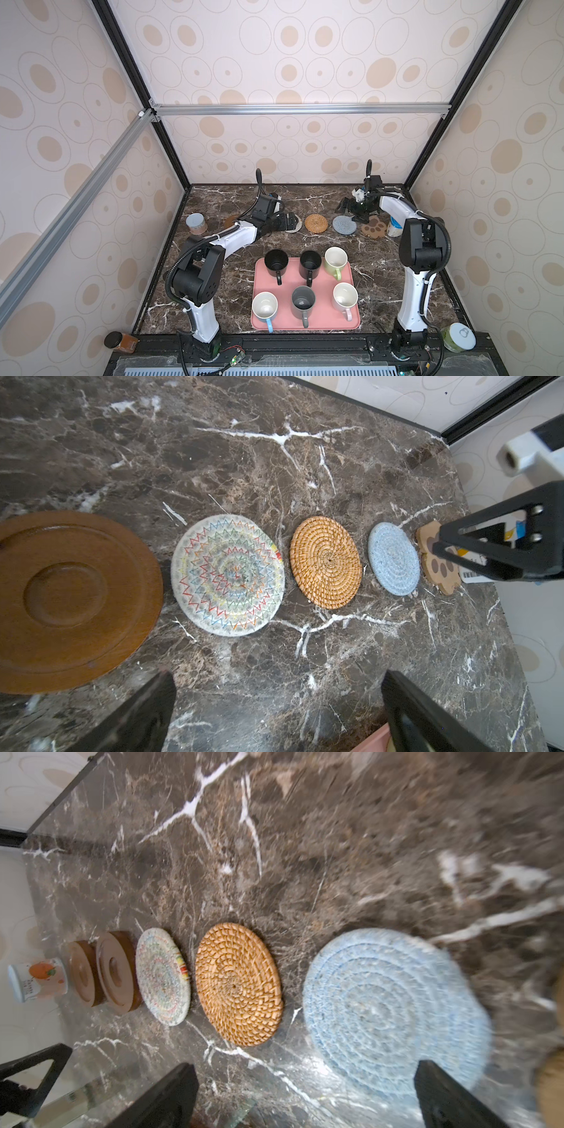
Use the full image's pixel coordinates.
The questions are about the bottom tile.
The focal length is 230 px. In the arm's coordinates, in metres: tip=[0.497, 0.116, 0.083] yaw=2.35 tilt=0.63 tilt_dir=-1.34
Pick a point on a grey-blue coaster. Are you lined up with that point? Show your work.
Grey-blue coaster: pixel (397, 1011)
Spot straight below the gripper: (355, 1014)
Error right in the picture ≈ 0.025 m
Error up in the picture ≈ 0.007 m
Picture right, in the arm's axes = (cos(yaw), sin(yaw)) = (cos(2.35), sin(2.35)) = (-0.703, 0.711)
Picture up, in the arm's axes = (-sin(yaw), cos(yaw)) = (-0.711, -0.703)
Move = error right × picture right + error up × picture up = 0.025 × (-0.703, 0.711) + 0.007 × (-0.711, -0.703) = (-0.023, 0.013) m
Target = tip + move = (0.497, 0.116) + (-0.023, 0.013) = (0.474, 0.129) m
Length of the move = √((-0.023)² + 0.013²) = 0.026 m
Lined up (within 0.02 m)? 0.026 ≥ 0.02, so no
